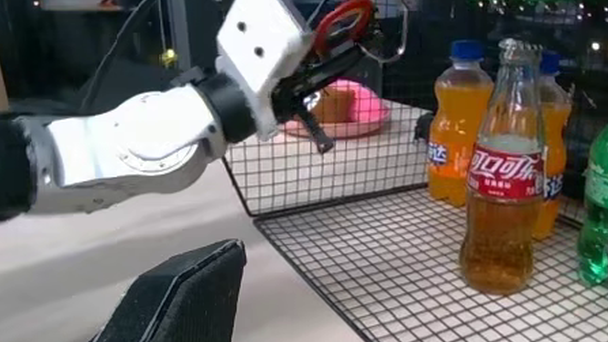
The estimate for the length of the bottle is 174 mm.
The estimated width of the bottle is 48 mm.
The z-distance from the camera to the bottle is 361 mm.
